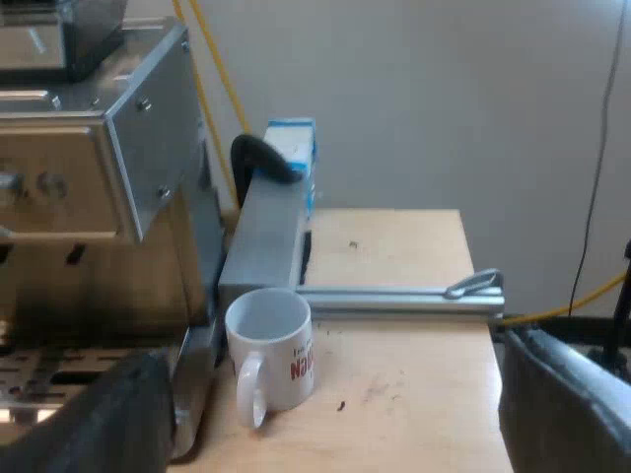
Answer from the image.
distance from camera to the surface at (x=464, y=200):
146.5 centimetres
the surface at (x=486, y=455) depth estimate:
53.3 centimetres
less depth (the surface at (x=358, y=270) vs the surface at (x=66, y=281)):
the surface at (x=66, y=281)
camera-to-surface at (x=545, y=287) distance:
157.7 centimetres
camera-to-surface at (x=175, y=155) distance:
52.1 centimetres
